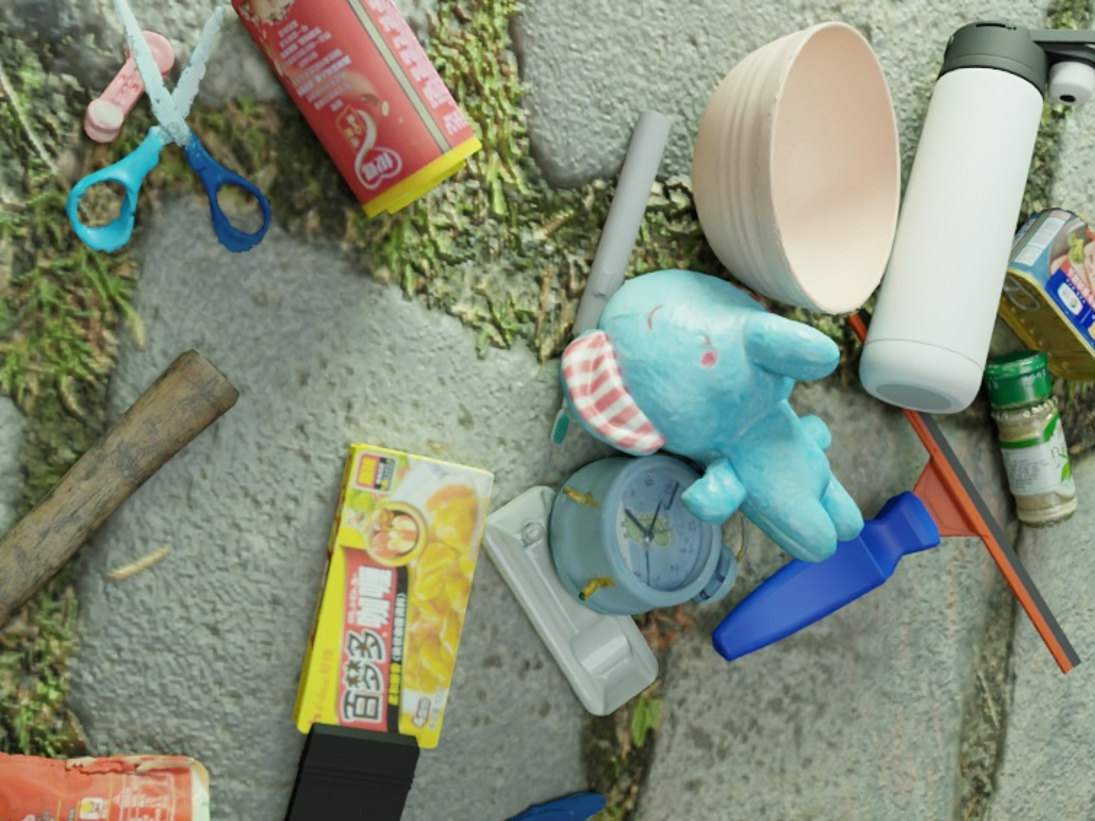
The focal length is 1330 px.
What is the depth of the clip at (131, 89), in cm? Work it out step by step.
Edges: (166, 39), (90, 138)
Real span across the view ≈ 5.8 cm
Span in pixels = √((166 - 90)² + (138 - 39)²) = 125 px
Depth = focal length × real span / span in pixels = 1330 × 5.8 / 125 = 61.7 cm
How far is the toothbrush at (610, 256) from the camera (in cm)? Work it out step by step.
Edges: (659, 111), (554, 443)
Real span across the view ≈ 19.0 cm
Span in pixels = √((659 - 554)² + (443 - 111)²) = 348 px
Depth = focal length × real span / span in pixels = 1330 × 19.0 / 348 = 72.6 cm
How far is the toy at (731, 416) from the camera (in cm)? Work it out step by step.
Edges: (562, 358), (864, 521)
Real span across the view ≈ 17.8 cm
Span in pixels = √((864 - 562)² + (521 - 358)²) = 343 px
Depth = focal length × real span / span in pixels = 1330 × 17.8 / 343 = 69.0 cm
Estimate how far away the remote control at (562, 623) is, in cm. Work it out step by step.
Edges: (507, 503), (630, 700)
Real span across the view ≈ 13.0 cm
Span in pixels = √((630 - 507)² + (700 - 503)²) = 232 px
Depth = focal length × real span / span in pixels = 1330 × 13.0 / 232 = 74.5 cm
